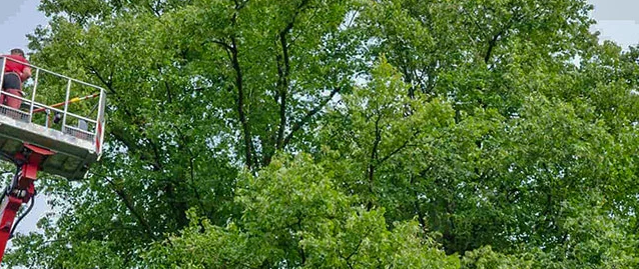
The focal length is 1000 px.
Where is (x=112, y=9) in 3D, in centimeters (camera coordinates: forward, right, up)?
(2854, -589, 356)

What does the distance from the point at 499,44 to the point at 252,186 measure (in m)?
10.5

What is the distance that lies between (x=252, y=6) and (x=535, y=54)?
8.18 m

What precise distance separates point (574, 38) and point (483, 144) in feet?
22.7

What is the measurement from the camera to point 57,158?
58.4 ft

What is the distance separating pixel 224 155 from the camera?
2479cm

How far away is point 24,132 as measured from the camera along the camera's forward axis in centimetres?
1721

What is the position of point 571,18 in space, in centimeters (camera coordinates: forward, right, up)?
(2785, 703, 324)

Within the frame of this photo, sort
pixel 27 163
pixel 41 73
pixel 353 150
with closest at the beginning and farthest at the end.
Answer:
pixel 27 163
pixel 353 150
pixel 41 73

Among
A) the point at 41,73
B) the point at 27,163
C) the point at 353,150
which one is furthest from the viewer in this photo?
the point at 41,73

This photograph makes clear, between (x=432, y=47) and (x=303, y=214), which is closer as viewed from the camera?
(x=303, y=214)

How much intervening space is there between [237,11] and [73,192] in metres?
6.79

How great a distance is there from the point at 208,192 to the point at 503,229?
7.06 m

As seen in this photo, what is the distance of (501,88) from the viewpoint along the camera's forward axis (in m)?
25.2

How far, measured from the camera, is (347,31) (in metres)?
26.0

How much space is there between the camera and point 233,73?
24433mm

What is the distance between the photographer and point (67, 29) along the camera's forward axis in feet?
78.7

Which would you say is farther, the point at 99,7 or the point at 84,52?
the point at 99,7

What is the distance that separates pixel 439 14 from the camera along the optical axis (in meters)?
26.3

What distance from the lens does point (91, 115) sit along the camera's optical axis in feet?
70.2

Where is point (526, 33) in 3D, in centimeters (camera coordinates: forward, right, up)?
(2727, 565, 276)

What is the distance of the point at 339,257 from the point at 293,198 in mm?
1334
